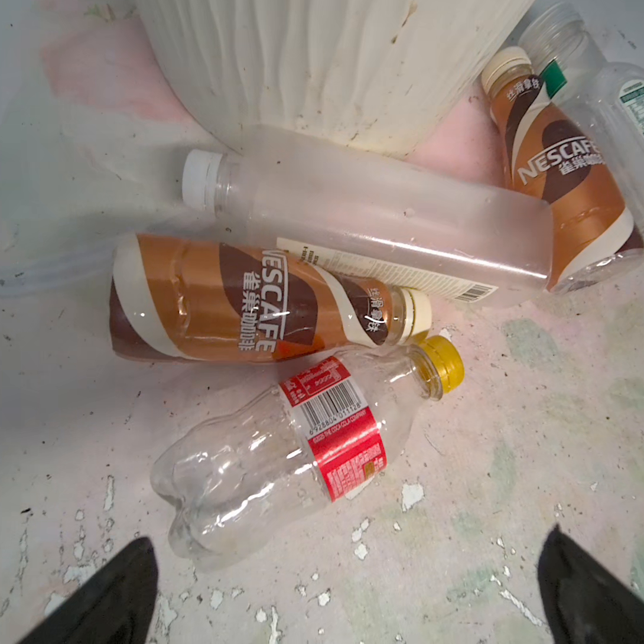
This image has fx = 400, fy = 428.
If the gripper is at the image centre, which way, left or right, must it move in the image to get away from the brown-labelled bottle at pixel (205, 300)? Right.
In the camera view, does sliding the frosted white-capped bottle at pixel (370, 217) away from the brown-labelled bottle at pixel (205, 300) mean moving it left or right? Right.
